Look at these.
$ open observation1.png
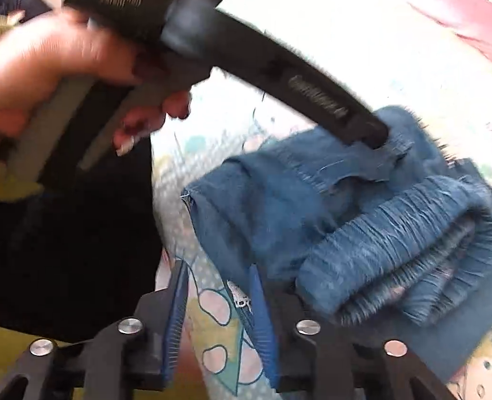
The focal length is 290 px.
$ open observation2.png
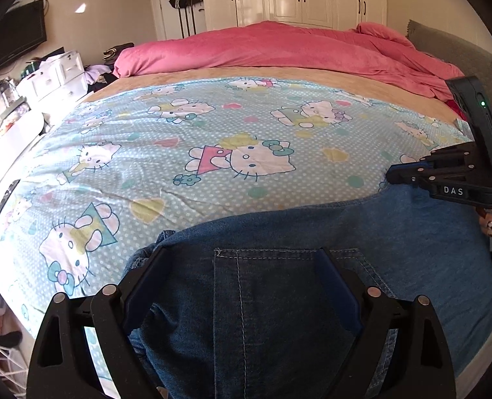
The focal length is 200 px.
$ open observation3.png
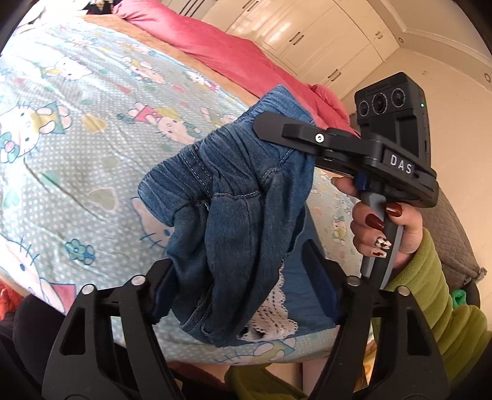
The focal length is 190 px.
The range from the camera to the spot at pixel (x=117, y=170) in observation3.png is 0.163 m.
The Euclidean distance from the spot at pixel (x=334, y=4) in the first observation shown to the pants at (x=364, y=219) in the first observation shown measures 0.610 m.
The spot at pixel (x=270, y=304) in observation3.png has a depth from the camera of 0.176 m.
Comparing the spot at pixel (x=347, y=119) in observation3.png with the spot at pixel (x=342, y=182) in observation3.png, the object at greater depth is the spot at pixel (x=347, y=119) in observation3.png.
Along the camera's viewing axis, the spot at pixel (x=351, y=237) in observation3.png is 0.474 m out.
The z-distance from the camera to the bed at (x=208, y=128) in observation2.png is 0.266 m.
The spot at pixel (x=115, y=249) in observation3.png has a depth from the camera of 0.123 m.
